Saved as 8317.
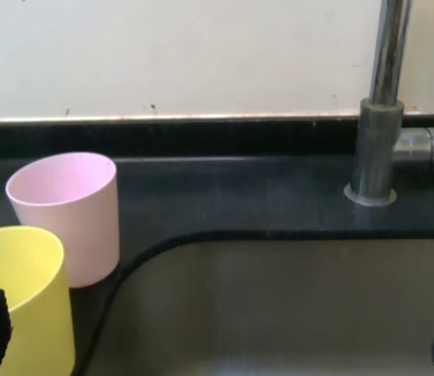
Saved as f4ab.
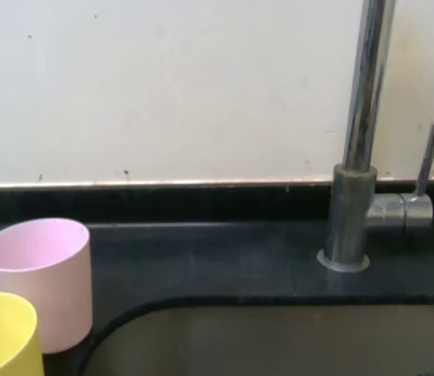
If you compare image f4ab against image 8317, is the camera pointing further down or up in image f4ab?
up
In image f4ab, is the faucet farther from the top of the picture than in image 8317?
yes
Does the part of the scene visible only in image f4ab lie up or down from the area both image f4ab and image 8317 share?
up
